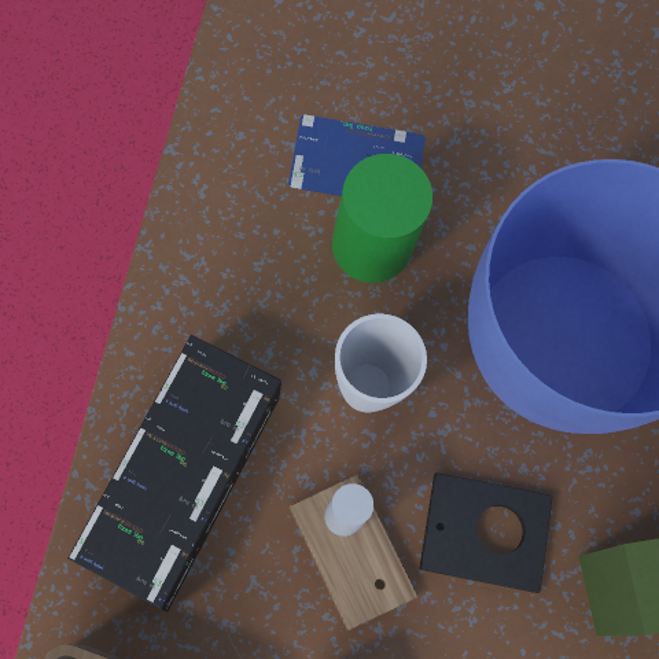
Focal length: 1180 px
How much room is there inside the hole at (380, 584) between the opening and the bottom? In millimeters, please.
8
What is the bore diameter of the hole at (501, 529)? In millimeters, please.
30
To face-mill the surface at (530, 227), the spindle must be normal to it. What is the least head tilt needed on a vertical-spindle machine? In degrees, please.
81
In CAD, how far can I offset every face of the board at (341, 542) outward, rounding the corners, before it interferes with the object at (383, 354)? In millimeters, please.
39
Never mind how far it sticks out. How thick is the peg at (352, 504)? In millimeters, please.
23
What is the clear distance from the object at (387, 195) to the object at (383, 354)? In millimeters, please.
44
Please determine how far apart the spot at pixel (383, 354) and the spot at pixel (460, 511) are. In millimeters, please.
107
